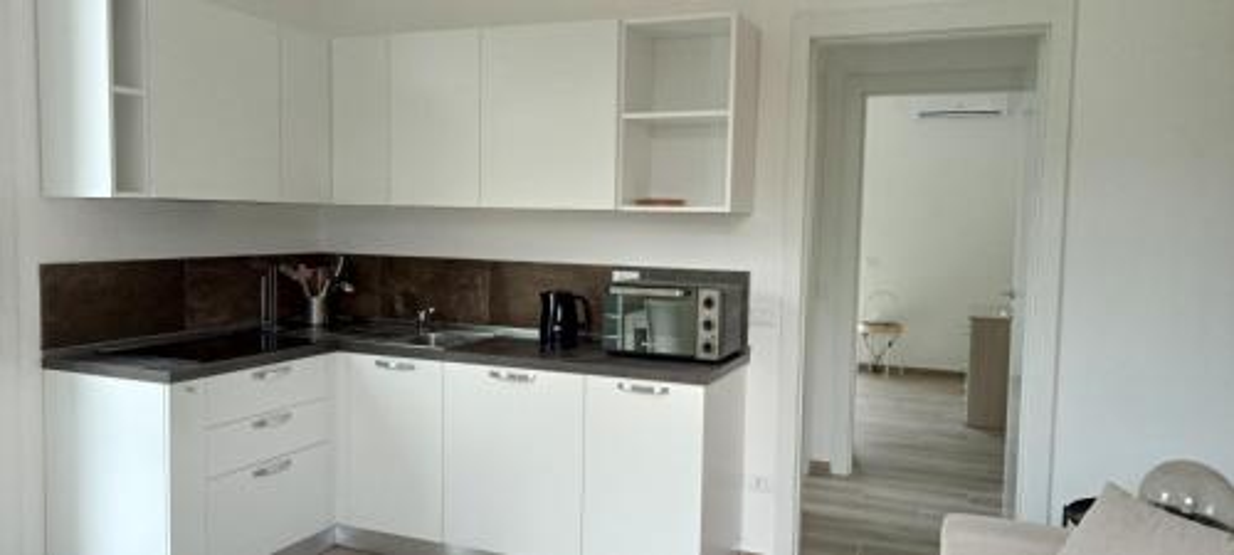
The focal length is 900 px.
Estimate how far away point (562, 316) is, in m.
3.73
